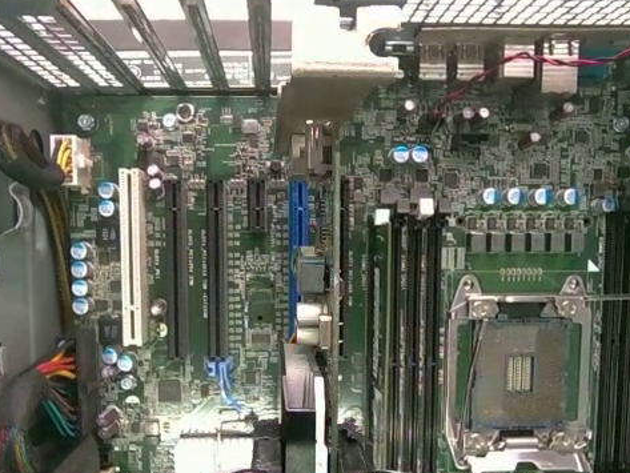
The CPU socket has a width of 0.077m.
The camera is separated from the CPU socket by 0.271m.
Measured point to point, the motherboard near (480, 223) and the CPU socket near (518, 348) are 0.068m apart.
